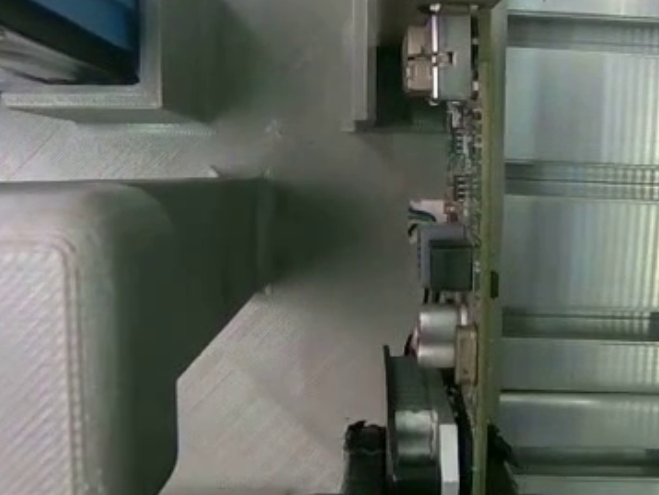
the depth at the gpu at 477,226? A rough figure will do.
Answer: 119 mm
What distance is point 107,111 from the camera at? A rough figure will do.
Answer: 162 mm
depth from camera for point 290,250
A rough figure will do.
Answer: 193 mm
